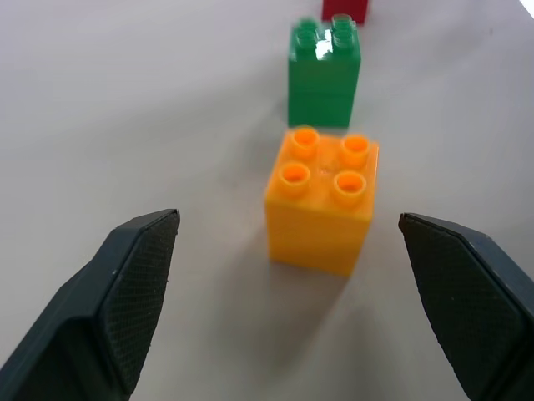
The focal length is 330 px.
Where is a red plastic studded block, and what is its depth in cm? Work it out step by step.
Position in the image: (356, 12)
Edges: (322, 12), (367, 12)
Size in pixels = 367 − 322 = 45 px
Physical size ≈ 3.1 cm
Depth = focal length × physical size / size in pixels = 330 × 3.1 / 45 = 22.7 cm
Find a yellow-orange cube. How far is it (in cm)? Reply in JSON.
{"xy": [319, 192], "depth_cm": 10.7}
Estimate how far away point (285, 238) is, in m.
0.116
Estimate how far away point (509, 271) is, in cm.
6.4
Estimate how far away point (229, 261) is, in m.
0.130
